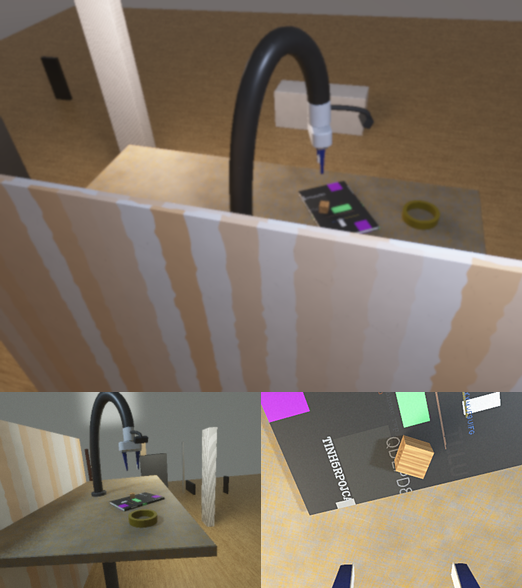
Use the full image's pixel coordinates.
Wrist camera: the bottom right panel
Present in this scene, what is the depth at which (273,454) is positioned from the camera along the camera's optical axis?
0.893 ft

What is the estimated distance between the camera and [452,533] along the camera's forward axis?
31.9cm

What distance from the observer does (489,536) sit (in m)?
0.323

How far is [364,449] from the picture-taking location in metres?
0.263

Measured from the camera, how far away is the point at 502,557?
33.6 centimetres

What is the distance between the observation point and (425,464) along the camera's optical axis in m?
0.246

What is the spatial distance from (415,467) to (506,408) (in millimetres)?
88

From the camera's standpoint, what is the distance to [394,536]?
318 millimetres

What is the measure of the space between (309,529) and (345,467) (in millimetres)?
83

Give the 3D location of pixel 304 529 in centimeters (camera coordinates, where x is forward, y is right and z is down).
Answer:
(31.0, -8.9, 4.0)

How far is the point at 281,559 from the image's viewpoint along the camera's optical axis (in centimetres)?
32.6

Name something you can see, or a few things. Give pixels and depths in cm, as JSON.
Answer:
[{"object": "block", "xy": [413, 457], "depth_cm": 24.3}, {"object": "book", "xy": [391, 396], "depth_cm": 24.4}]

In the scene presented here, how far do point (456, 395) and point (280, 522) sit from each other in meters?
0.203

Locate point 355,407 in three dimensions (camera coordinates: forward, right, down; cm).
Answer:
(24.6, -2.9, -6.6)
